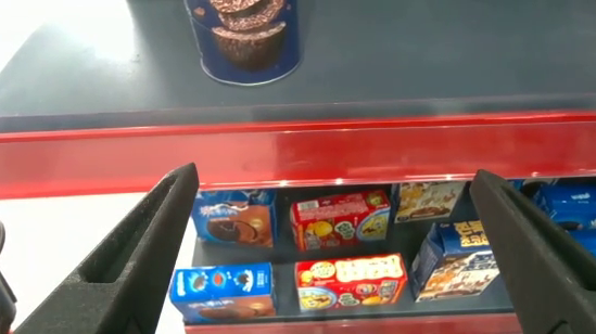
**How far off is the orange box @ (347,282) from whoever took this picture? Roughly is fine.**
48 cm

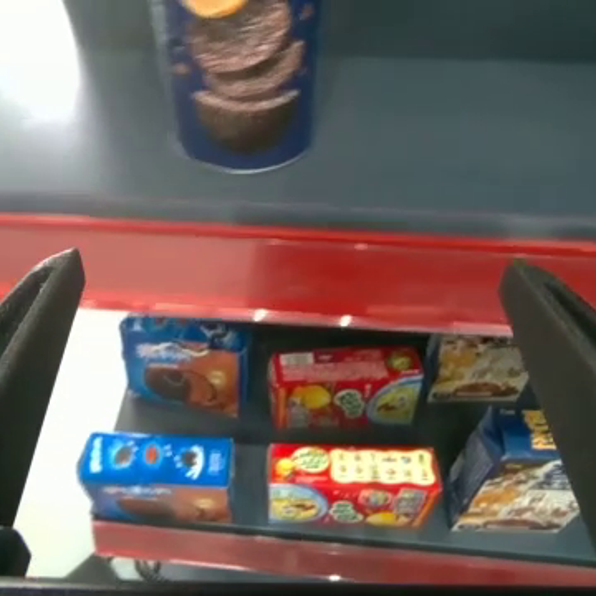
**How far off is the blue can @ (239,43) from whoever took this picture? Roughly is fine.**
20 cm

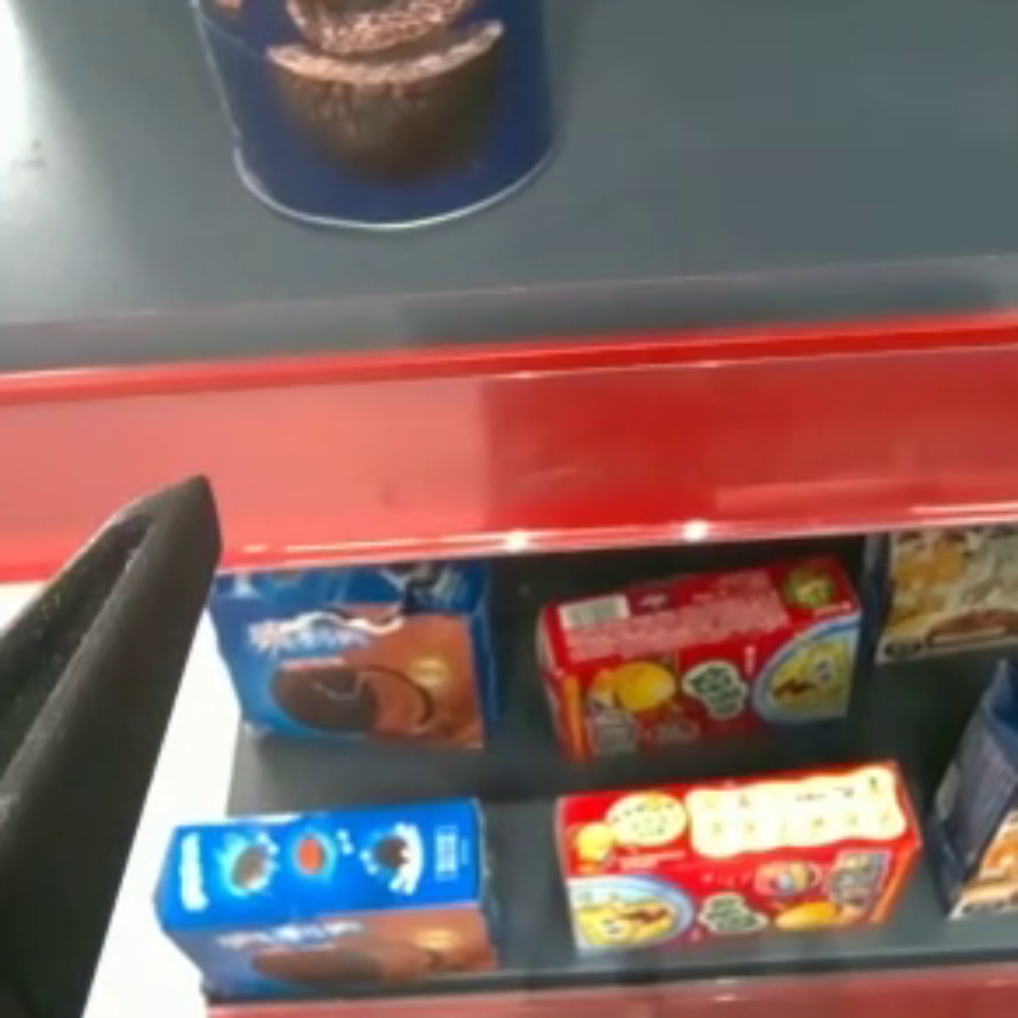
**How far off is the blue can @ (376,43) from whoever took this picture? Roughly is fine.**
20 cm

